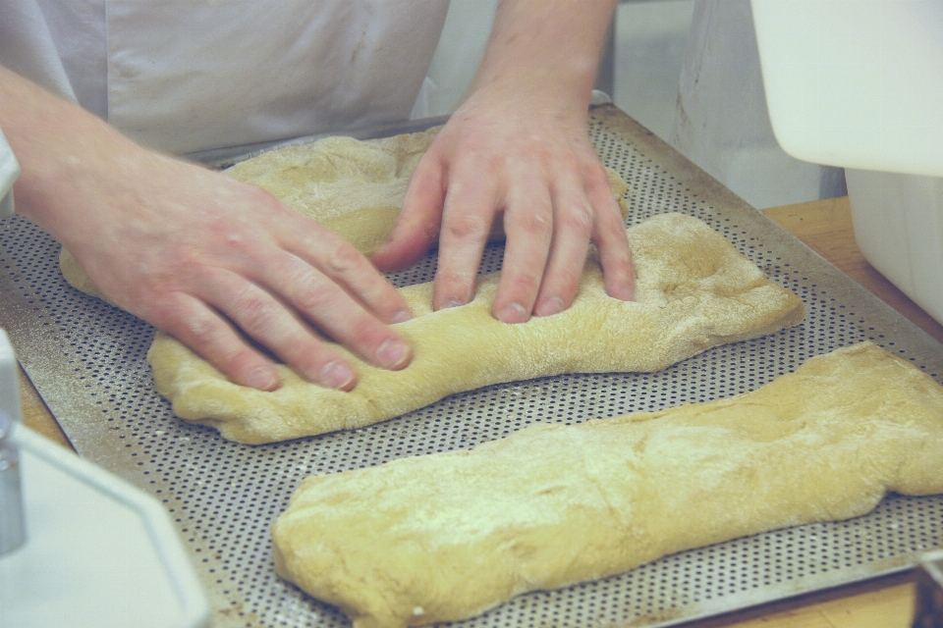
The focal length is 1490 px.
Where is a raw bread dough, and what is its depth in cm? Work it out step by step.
Pixel: (497, 351)
Edge pixels: (178, 415), (782, 287)
Size in pixels = sqrt((782 - 178)^2 + (415 - 287)^2) = 617 px
Actual size: about 35.0 cm
Depth = focal length * actual size / size in pixels = 1490 * 35.0 / 617 = 84.5 cm
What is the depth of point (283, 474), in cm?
77.6
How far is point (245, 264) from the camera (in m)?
0.830
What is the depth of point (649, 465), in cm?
75.0
